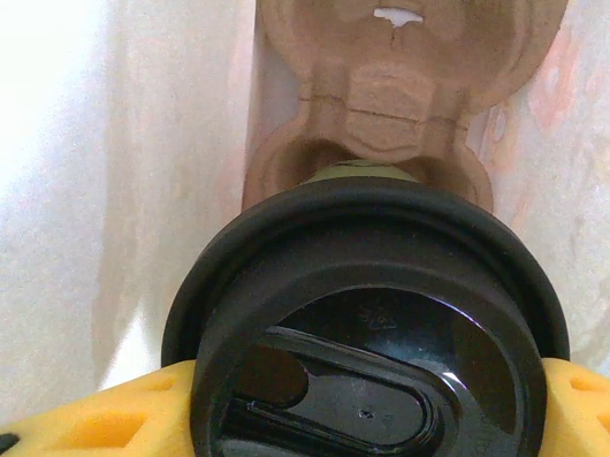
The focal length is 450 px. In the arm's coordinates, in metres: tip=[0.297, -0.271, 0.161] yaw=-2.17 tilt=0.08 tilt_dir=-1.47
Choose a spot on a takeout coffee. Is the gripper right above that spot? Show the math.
Takeout coffee: pixel (368, 334)
Where the gripper would land: (368, 387)
Offset right in the picture: about 0.000 m
Offset up in the picture: about 0.019 m
Picture right, in the arm's axes = (cos(yaw), sin(yaw)) = (cos(-2.17), sin(-2.17)) = (-0.564, -0.826)
Picture up, in the arm's axes = (-sin(yaw), cos(yaw)) = (0.826, -0.564)
Move = offset right * picture right + offset up * picture up = 0.000 * (-0.564, -0.826) + 0.019 * (0.826, -0.564) = (0.016, -0.011) m
Goal = tip + move = (0.297, -0.271) + (0.016, -0.011) = (0.313, -0.282) m
Length of the move = sqrt(0.016^2 + (-0.011)^2) = 0.019 m
Lined up (within 0.02 m)? 0.019 < 0.02, so yes
